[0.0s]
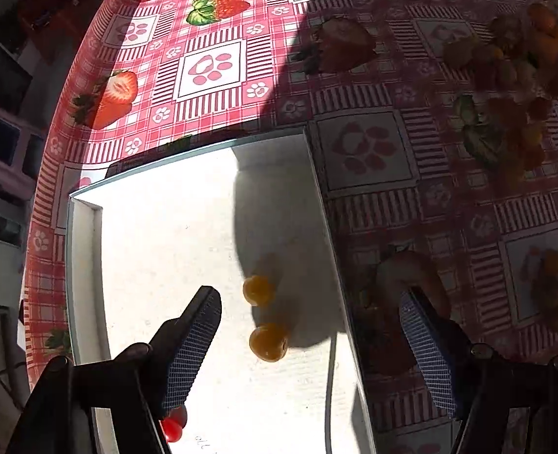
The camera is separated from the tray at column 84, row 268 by 0.22 m.
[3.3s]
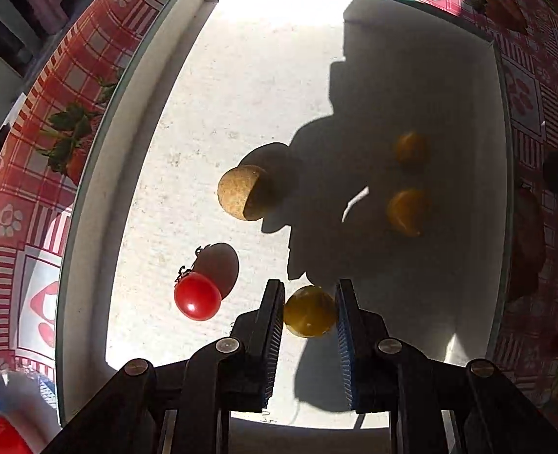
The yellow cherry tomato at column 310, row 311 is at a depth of 0.12 m.
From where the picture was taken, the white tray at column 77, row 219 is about 0.12 m away.
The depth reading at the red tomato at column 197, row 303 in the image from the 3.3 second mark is 0.13 m.
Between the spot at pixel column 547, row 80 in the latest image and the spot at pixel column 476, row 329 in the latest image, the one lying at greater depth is the spot at pixel column 547, row 80 in the latest image.
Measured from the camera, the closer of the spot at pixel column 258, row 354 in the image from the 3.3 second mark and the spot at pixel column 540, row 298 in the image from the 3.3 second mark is the spot at pixel column 258, row 354 in the image from the 3.3 second mark.
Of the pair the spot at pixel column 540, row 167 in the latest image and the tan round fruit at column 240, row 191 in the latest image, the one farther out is the spot at pixel column 540, row 167 in the latest image.
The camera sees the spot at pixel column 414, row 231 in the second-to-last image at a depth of 0.19 m.
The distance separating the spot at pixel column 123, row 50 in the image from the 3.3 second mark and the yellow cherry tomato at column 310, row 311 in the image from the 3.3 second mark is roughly 0.19 m.
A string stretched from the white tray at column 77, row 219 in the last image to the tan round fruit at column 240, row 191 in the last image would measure 0.08 m.
